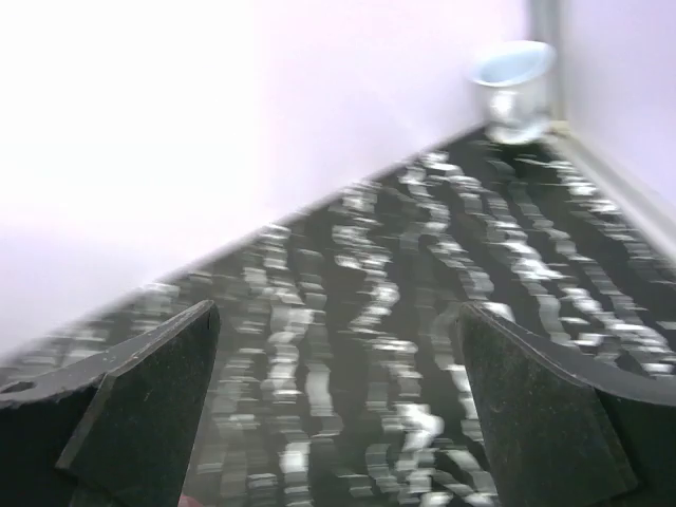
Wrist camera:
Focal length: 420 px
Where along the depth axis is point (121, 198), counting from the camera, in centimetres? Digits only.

55

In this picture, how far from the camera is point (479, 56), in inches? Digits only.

20

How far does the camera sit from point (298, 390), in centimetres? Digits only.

44

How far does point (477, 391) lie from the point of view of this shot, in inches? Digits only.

5

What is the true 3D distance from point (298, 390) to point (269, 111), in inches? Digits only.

13

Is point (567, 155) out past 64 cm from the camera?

No.

